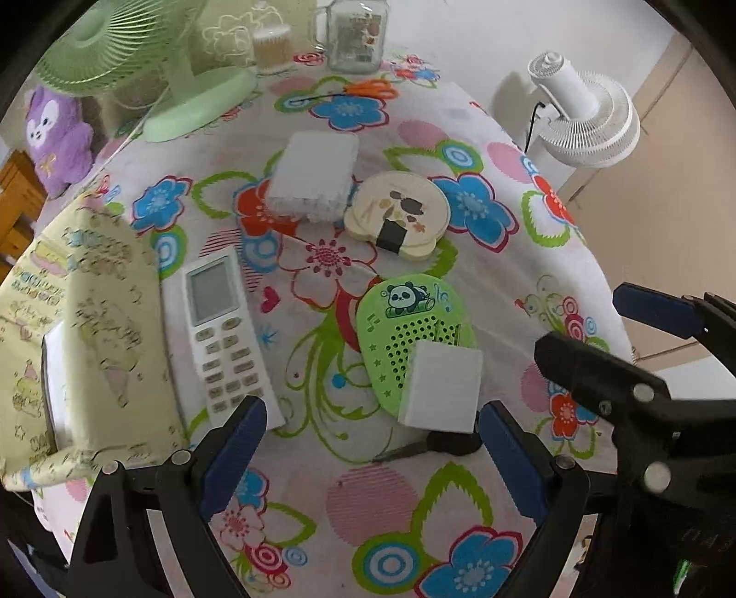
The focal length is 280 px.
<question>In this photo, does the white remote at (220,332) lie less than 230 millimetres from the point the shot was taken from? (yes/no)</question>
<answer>yes</answer>
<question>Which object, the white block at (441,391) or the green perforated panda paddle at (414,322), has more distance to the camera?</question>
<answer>the green perforated panda paddle</answer>
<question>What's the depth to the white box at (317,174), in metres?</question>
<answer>0.178 metres</answer>
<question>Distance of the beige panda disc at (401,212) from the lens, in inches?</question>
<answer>7.7 inches</answer>
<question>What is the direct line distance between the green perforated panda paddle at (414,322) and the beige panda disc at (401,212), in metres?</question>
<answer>0.084 metres</answer>
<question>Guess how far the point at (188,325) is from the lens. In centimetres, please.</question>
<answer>15.2 centimetres</answer>
